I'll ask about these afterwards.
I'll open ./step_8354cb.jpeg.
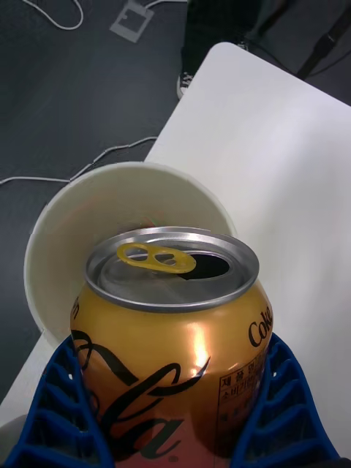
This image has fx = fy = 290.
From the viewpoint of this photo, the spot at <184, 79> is 146.7 centimeters away.
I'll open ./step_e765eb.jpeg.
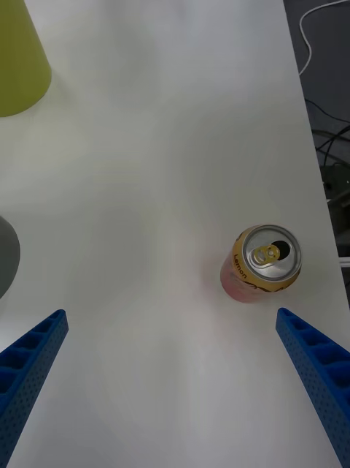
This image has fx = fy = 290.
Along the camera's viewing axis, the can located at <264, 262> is 25.9 centimeters out.
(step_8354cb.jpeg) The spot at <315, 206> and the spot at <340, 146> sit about 15.8 centimeters from each other.
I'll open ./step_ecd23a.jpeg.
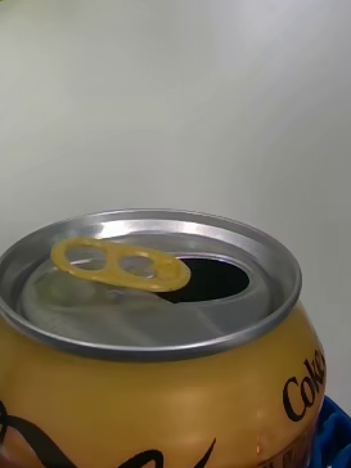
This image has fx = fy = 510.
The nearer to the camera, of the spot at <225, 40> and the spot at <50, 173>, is the spot at <50, 173>.
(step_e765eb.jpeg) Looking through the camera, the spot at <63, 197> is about 43.1 centimeters away.
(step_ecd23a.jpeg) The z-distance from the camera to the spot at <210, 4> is 50.0 centimeters.
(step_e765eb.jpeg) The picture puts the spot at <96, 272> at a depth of 39.1 centimeters.
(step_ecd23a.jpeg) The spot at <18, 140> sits 42.3 centimeters from the camera.
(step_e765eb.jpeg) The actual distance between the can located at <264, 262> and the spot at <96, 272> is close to 23.1 centimeters.
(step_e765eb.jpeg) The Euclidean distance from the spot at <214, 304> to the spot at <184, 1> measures 58.8 centimeters.
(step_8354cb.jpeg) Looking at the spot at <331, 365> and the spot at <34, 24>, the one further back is the spot at <34, 24>.
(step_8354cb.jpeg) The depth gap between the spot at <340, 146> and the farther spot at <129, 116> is 80.8 centimeters.
